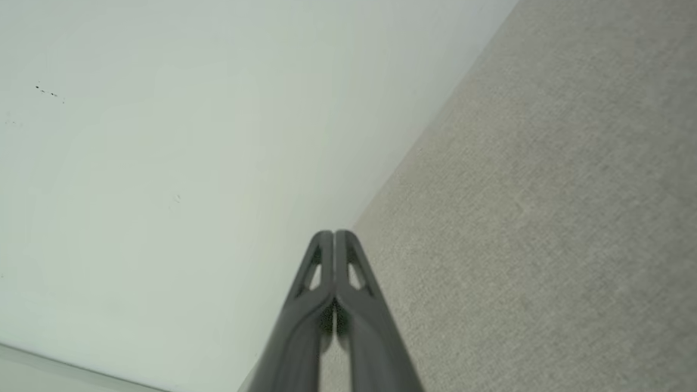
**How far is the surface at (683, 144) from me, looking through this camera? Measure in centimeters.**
16.5

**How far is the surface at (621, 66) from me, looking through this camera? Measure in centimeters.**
21.5

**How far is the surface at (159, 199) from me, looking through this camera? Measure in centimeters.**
67.0

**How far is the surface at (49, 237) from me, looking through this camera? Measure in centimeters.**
70.2

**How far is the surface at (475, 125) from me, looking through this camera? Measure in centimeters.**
32.4

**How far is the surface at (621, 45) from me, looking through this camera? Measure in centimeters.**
22.3

